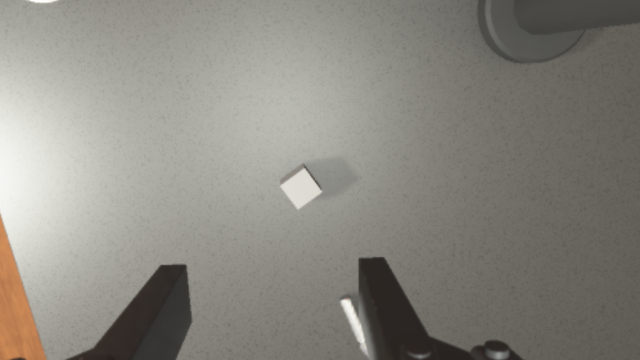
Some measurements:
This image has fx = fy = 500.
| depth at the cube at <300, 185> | 42.0 cm |
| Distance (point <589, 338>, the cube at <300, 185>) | 33.3 cm |
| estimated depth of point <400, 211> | 45.8 cm |
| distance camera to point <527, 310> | 48.9 cm |
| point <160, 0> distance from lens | 40.6 cm |
